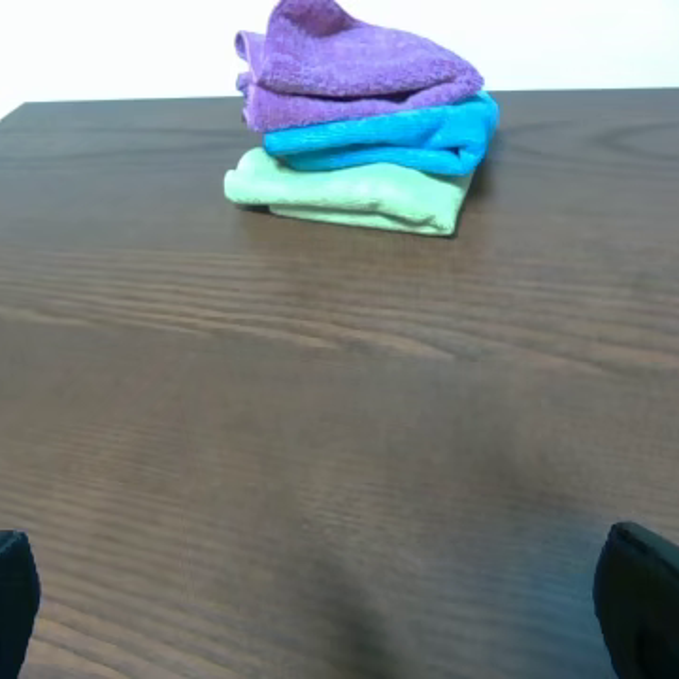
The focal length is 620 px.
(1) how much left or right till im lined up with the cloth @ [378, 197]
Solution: 0.046 m to the right
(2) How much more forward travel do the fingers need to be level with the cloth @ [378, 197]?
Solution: approximately 0.314 m
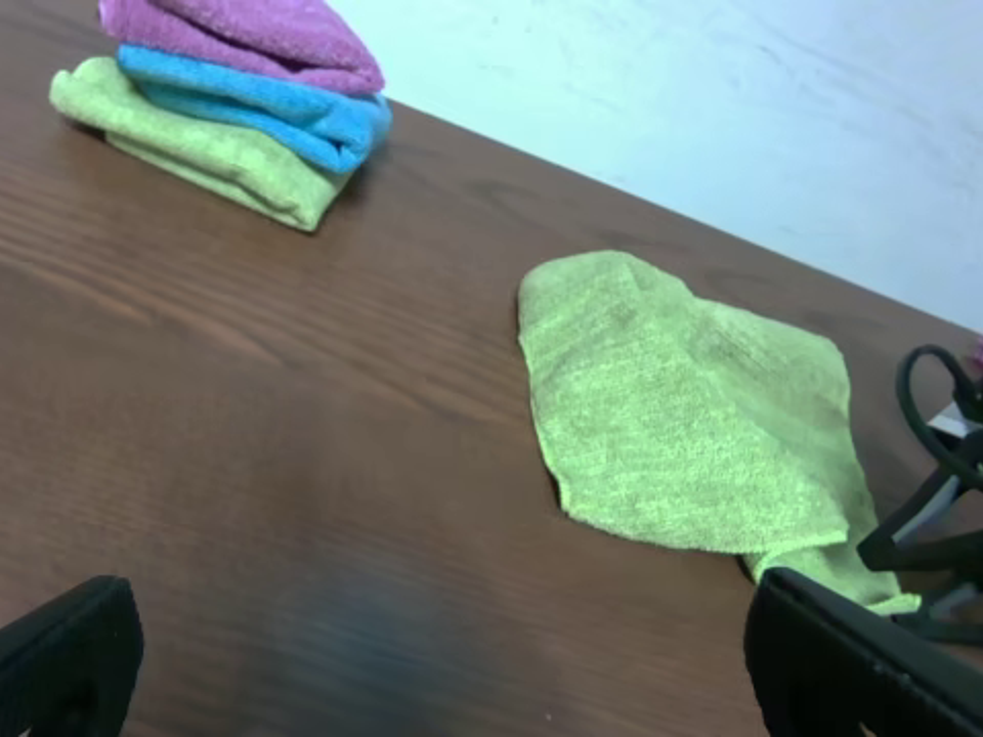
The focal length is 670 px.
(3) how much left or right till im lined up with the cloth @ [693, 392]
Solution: 0.130 m to the right
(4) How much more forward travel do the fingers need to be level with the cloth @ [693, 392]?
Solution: approximately 0.220 m
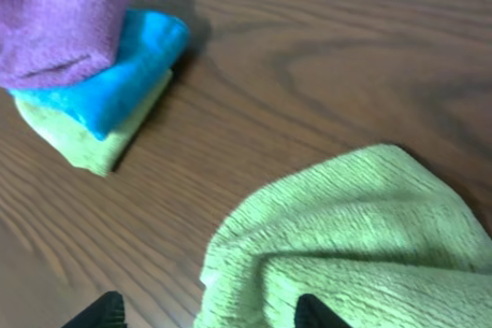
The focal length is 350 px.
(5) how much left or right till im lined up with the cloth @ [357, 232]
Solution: 0.081 m to the right
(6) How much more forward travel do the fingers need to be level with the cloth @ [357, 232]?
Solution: approximately 0.091 m
